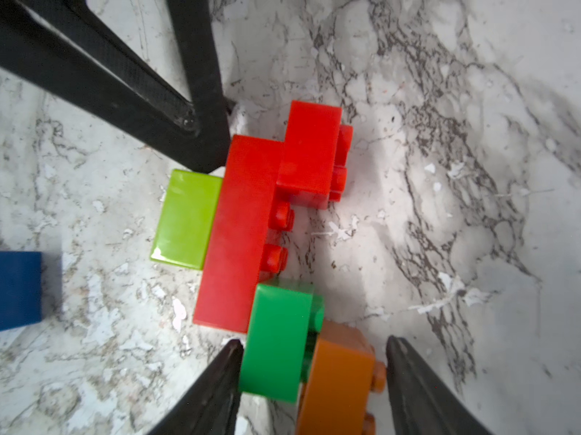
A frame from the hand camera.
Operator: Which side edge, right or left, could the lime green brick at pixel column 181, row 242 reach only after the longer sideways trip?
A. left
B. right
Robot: B. right
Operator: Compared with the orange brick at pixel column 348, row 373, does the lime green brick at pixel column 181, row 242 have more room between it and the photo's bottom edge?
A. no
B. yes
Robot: B. yes
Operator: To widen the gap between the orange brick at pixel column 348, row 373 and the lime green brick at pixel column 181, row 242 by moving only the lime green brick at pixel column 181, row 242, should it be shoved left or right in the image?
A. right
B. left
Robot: B. left
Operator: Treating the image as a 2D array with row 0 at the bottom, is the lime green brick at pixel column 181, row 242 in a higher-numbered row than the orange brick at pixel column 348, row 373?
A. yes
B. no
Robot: A. yes
